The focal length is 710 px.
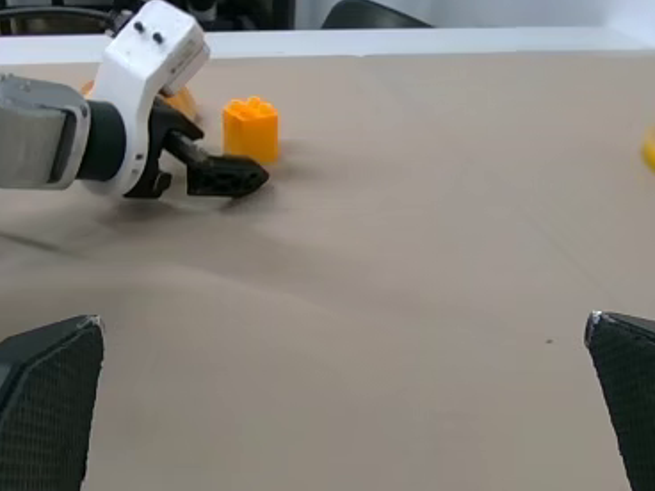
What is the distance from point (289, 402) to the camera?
0.307 m

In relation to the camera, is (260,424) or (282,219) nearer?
(260,424)

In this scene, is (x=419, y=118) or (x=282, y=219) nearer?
(x=282, y=219)

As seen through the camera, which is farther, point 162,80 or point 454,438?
point 162,80

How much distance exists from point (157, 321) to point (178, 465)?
0.095m

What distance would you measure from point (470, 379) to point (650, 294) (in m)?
0.144

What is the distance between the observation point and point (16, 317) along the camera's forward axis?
0.343m

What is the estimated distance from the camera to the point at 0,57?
2.363ft

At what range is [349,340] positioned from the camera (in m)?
0.349

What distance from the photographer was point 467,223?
466 millimetres

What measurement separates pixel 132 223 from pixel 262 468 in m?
0.209

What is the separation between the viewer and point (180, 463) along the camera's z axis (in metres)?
0.273

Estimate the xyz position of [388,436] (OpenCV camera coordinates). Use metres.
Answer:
(0.026, 0.080, 0.295)

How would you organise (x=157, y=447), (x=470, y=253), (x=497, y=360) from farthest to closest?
(x=470, y=253) > (x=497, y=360) > (x=157, y=447)

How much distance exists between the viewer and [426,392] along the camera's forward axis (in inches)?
12.62

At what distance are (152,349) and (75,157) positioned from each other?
0.411 feet

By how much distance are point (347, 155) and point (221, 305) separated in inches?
8.44

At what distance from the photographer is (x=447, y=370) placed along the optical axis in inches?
13.21

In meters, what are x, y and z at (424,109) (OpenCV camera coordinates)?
(0.086, -0.121, 0.642)

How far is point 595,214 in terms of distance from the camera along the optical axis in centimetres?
49.1

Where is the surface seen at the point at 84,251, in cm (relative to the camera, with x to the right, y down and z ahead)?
(-14.0, 0.4, 39.8)

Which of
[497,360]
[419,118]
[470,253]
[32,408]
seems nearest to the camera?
[32,408]
